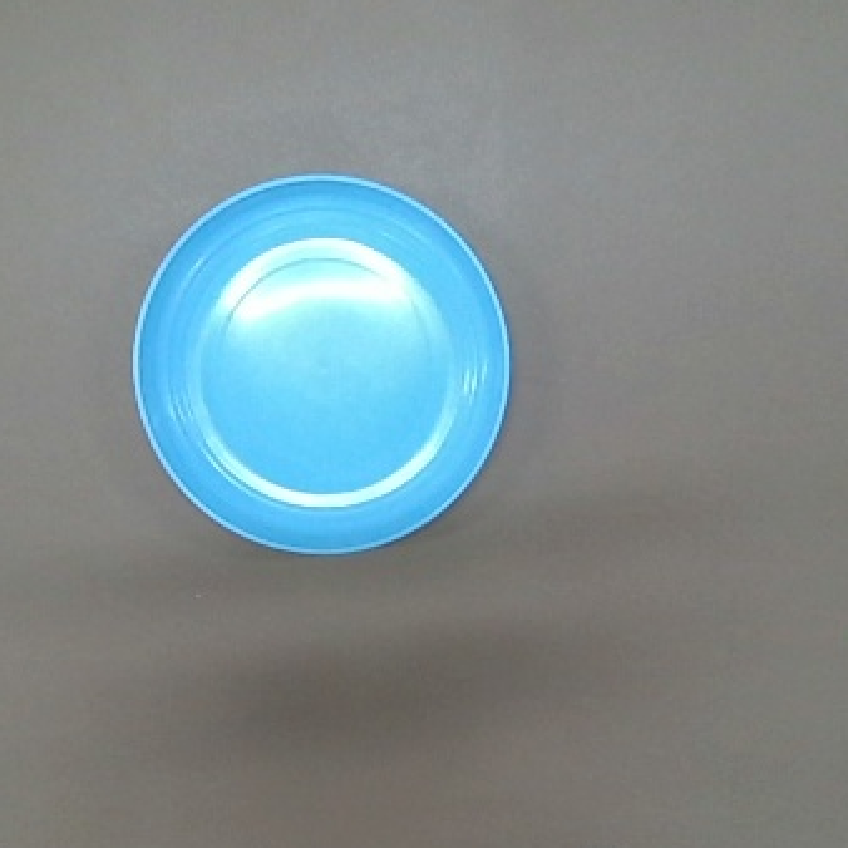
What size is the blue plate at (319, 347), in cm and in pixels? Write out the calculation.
Real span ≈ 19.7 cm
Opposite edges: (322, 176), (322, 553)
Span in the image = 553 − 176 = 377 px
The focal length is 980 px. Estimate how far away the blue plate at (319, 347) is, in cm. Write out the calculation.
Depth = focal length × real span ÷ span in the image = 980 × 19.7 ÷ 377 = 51.2 cm
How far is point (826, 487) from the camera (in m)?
0.54
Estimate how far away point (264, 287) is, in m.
0.52
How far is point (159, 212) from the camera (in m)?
0.52
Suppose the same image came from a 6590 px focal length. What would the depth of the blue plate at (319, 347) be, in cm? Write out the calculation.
Depth = focal length × real span ÷ span in the image = 6590 × 19.7 ÷ 377 = 344.4 cm
